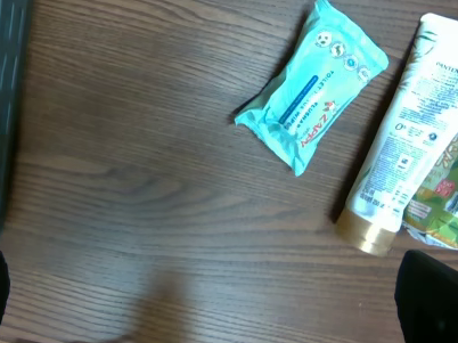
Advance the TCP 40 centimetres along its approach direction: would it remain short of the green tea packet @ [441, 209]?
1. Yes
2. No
2. No
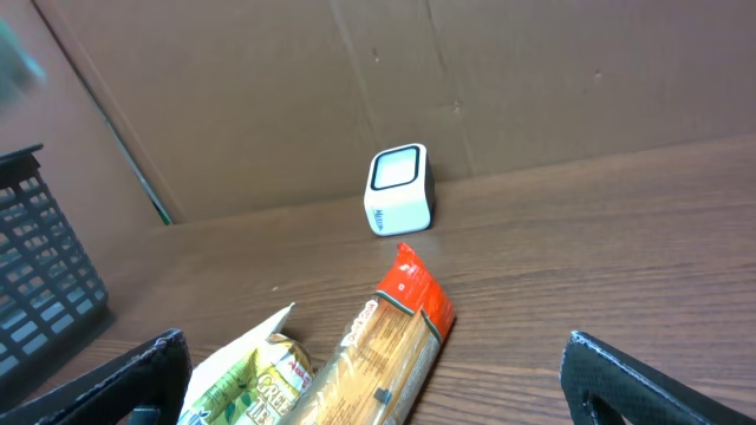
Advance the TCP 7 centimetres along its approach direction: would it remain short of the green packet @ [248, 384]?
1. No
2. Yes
2. Yes
